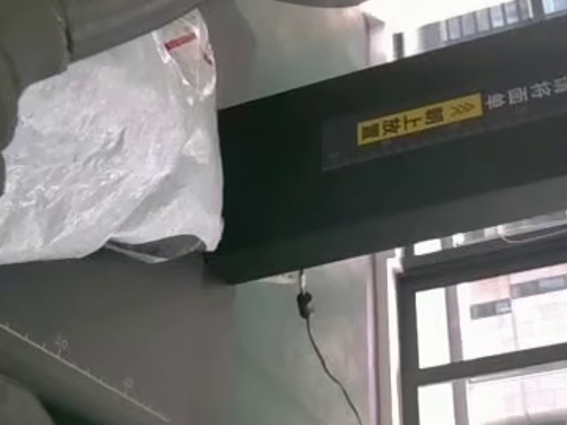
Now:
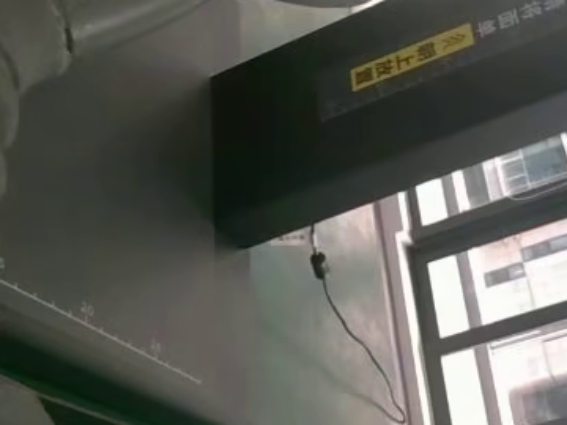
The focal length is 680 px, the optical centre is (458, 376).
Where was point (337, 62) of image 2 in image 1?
[345, 113]
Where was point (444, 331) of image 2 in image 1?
[425, 362]
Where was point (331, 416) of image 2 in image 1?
out of view
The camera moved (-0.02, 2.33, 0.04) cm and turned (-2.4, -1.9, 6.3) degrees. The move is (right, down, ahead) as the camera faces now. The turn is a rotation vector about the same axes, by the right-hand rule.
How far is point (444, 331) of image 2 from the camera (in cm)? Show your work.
Same point in image 1: (425, 362)
Lens distortion: small
Corrected for the turn = (425, 362) rotated by (2.4, 1.9, -6.3) degrees = (445, 336)
Parallax in y = 336 − 331 = 5 px, too small to triangulate
Depth ≈ 369.2 cm
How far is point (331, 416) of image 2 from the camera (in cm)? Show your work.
Same point in image 1: out of view, so can't triangulate
Depth ≈ 62.8 cm
